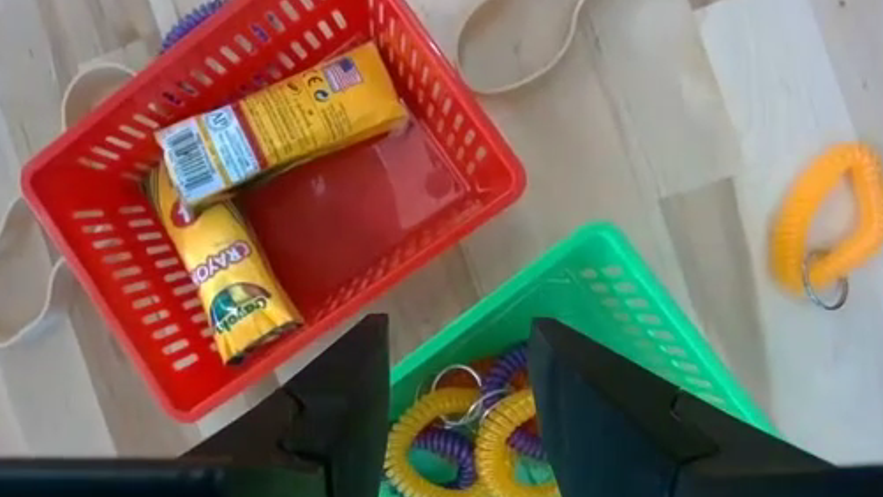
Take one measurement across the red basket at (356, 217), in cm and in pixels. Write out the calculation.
Real size: about 15.1 cm
Opposite edges: (91, 296), (439, 52)
Size in the image = sqrt((439 - 91)^2 + (296 - 52)^2) = 425 px
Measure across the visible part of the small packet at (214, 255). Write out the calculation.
Real size: about 2.8 cm
Opposite edges: (188, 271), (250, 235)
Size in the image = sqrt((250 - 188)^2 + (271 - 235)^2) = 72 px
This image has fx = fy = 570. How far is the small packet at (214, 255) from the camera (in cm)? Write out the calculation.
Depth = focal length * real size / size in the image = 570 * 2.8 / 72 = 22.2 cm
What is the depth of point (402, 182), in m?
0.247
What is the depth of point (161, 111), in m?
0.220
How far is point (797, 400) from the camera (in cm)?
23.3
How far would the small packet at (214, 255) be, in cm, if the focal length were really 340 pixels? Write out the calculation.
Depth = focal length * real size / size in the image = 340 * 2.8 / 72 = 13.2 cm
